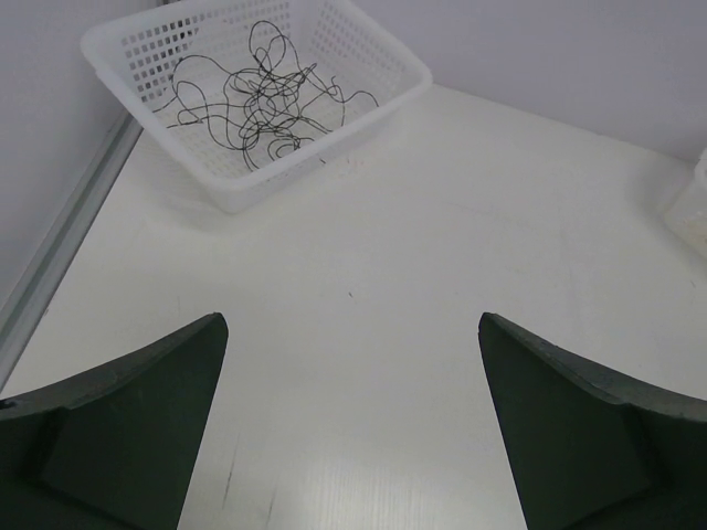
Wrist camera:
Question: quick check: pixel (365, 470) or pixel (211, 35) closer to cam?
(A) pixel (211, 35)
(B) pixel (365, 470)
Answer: B

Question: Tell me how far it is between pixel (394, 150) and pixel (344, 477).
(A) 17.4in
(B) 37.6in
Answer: A

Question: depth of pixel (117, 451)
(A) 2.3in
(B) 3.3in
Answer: B

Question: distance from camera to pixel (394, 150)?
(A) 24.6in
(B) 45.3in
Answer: A

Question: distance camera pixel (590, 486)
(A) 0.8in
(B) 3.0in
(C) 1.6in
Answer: B

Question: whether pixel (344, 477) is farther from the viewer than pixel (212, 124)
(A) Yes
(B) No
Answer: B

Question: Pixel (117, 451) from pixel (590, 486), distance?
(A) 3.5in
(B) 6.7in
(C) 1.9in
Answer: A

